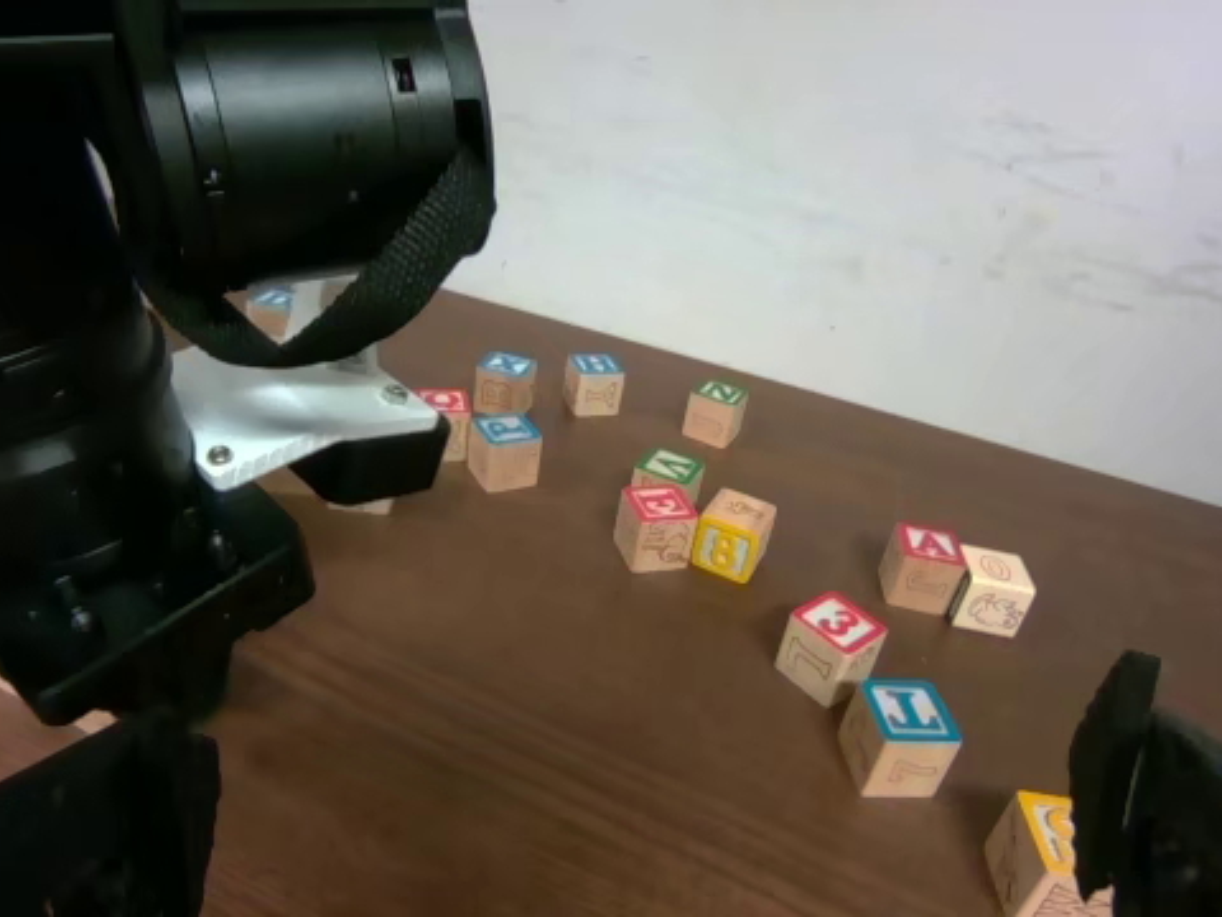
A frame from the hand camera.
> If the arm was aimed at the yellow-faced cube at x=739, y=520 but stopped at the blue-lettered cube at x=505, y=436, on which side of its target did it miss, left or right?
Left
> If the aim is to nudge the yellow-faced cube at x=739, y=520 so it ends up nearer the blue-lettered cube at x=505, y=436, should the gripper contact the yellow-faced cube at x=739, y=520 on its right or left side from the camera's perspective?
Right
